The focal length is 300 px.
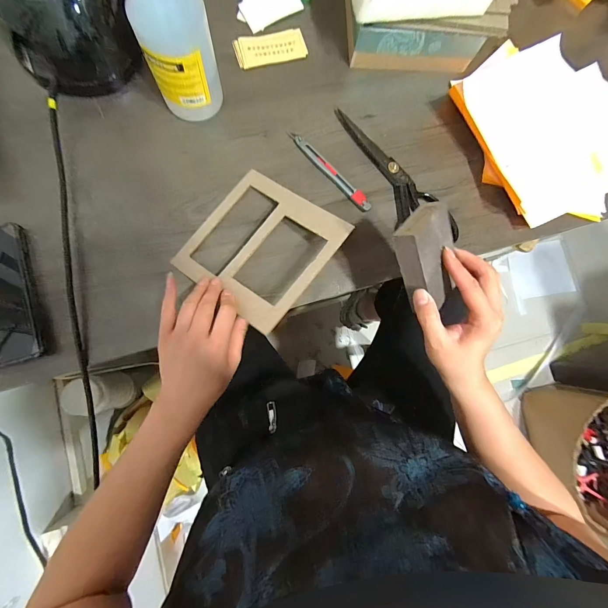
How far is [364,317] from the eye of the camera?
886 millimetres

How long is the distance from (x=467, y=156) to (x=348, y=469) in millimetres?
461

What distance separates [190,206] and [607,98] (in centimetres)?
64.2

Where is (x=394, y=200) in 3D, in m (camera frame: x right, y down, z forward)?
(0.129, -0.148, 0.436)

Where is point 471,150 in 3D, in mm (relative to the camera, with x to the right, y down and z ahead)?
(251, -231, 458)

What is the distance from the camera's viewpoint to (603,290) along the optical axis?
1.284 metres

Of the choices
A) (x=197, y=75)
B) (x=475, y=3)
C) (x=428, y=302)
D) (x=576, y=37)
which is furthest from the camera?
(x=576, y=37)

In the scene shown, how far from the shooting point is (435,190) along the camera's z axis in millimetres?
441

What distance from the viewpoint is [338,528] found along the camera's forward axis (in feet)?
0.716

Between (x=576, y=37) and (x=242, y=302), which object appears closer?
(x=242, y=302)

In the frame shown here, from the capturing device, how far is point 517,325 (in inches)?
47.16

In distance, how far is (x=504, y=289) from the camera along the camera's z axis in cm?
121.3

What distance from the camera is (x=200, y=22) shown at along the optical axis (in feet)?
1.046

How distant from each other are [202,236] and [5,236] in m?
0.224

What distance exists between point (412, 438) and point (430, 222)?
0.686ft

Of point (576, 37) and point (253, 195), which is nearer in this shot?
point (253, 195)

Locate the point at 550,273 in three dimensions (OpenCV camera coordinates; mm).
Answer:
(998, -125, 1232)

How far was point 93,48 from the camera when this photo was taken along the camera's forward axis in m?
0.375

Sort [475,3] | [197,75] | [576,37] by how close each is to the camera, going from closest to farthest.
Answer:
[197,75] < [475,3] < [576,37]

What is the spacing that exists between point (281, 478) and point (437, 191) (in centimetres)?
41.9

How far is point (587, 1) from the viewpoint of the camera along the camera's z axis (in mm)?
490

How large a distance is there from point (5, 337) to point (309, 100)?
51.8cm

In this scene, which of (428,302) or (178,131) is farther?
(178,131)
